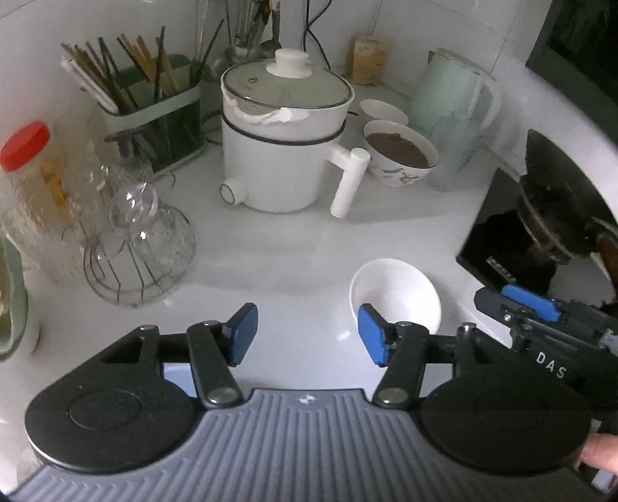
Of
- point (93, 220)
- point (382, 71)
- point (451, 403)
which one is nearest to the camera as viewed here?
point (451, 403)

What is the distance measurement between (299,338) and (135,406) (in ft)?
0.93

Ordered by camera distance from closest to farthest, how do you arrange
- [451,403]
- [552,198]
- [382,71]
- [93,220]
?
[451,403]
[93,220]
[552,198]
[382,71]

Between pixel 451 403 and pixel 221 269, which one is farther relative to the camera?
pixel 221 269

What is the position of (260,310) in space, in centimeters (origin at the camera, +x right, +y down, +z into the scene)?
(-5.5, 8.1, 33.3)

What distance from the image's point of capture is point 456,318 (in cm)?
36.9

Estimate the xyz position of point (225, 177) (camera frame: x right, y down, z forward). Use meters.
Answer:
(-0.123, -0.098, 0.417)

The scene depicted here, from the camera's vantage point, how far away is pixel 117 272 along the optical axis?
0.32 metres

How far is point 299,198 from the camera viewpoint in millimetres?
410

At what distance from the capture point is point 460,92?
0.49 metres

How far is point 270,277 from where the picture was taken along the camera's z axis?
363 millimetres

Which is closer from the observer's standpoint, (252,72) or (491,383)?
(491,383)

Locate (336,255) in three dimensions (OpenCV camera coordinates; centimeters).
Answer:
(4.1, 1.8, 40.1)

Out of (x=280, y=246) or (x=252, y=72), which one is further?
(x=280, y=246)

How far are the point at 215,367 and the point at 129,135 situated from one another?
0.37 meters

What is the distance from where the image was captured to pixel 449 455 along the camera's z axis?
0.04m

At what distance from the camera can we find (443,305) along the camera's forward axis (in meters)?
0.38

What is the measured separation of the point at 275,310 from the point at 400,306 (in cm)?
16.5

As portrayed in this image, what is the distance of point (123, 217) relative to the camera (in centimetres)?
23.3

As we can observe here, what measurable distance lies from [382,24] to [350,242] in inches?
30.58

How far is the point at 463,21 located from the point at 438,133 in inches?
17.76

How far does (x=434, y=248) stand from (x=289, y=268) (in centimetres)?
24.2

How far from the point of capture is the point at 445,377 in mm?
310
